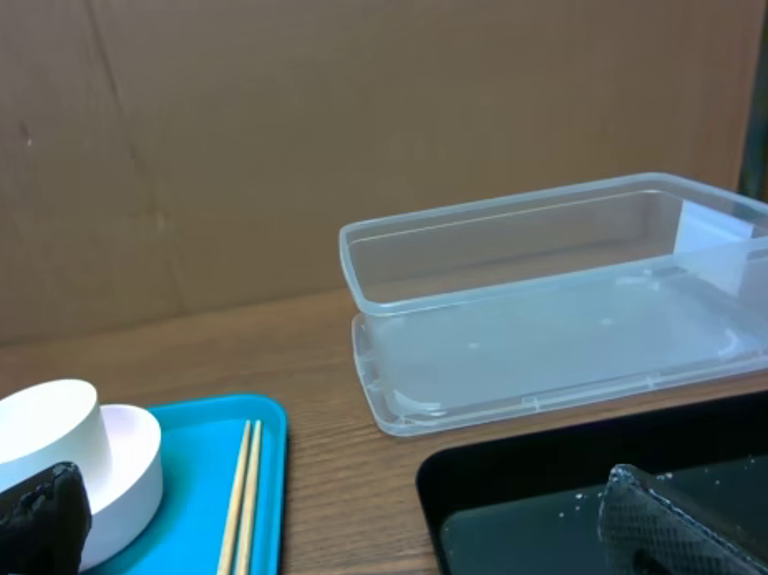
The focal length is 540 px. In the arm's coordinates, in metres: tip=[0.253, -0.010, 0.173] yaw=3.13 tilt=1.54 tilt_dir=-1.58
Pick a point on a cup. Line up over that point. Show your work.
Cup: at (12, 431)
Where the gripper would land: below the picture
Error right in the picture: about -0.220 m
Error up in the picture: about 0.182 m
Picture right, in the arm's axes = (cos(yaw), sin(yaw)) = (cos(3.13), sin(3.13)) = (-1.000, 0.012)
Picture up, in the arm's axes = (-sin(yaw), cos(yaw)) = (-0.012, -1.000)
Move = error right * picture right + error up * picture up = -0.220 * (-1.000, 0.012) + 0.182 * (-0.012, -1.000) = (0.218, -0.185) m
Target = tip + move = (0.253, -0.010) + (0.218, -0.185) = (0.471, -0.195) m
Distance to move = sqrt(0.218^2 + (-0.185)^2) = 0.286 m
Lined up before the move (within 0.02 m)? 0.286 >= 0.02, so no
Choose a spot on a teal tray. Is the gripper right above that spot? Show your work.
Teal tray: at (168, 562)
Where the gripper would land: below the picture
Error right in the picture: about -0.135 m
Error up in the picture: about 0.144 m
Picture right, in the arm's axes = (cos(yaw), sin(yaw)) = (cos(3.13), sin(3.13)) = (-1.000, 0.012)
Picture up, in the arm's axes = (-sin(yaw), cos(yaw)) = (-0.012, -1.000)
Move = error right * picture right + error up * picture up = -0.135 * (-1.000, 0.012) + 0.144 * (-0.012, -1.000) = (0.133, -0.146) m
Target = tip + move = (0.253, -0.010) + (0.133, -0.146) = (0.386, -0.156) m
Distance to move = sqrt(0.133^2 + (-0.146)^2) = 0.197 m
Lined up (within 0.02 m)? 0.197 >= 0.02, so no
